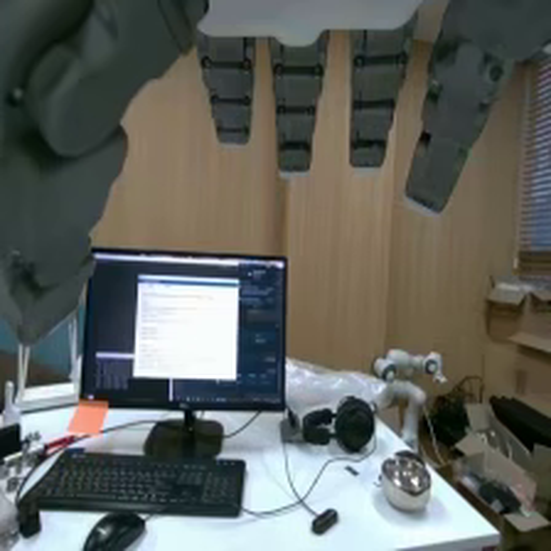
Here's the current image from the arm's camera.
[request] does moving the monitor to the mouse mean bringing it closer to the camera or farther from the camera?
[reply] closer
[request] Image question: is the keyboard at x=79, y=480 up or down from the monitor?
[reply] down
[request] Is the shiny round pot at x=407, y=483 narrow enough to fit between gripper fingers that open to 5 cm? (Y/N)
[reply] N
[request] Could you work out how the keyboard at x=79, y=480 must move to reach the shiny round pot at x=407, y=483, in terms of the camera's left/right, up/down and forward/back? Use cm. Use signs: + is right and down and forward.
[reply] (71.5, 0.8, 1.1)
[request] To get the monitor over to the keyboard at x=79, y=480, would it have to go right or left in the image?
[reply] left
